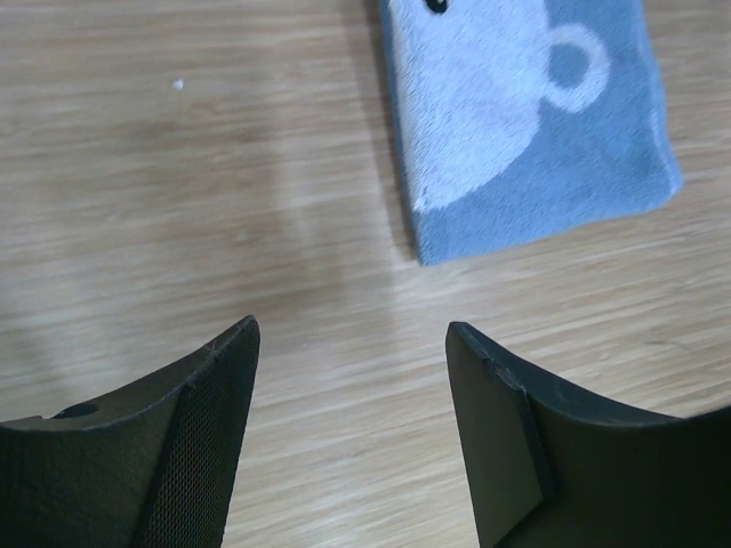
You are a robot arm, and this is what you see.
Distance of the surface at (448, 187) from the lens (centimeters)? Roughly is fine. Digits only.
18
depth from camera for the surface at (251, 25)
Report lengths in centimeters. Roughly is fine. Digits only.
17
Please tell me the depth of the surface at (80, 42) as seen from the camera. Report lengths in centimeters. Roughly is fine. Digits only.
16
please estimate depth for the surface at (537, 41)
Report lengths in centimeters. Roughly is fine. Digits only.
18
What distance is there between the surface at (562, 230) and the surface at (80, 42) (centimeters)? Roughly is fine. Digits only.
21
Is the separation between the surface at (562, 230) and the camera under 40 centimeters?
Yes
